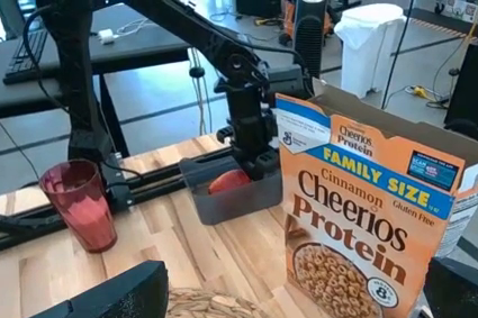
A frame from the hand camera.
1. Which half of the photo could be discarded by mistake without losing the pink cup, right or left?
Right.
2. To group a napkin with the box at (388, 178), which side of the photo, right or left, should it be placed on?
Right.
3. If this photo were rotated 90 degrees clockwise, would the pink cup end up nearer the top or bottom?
Top.
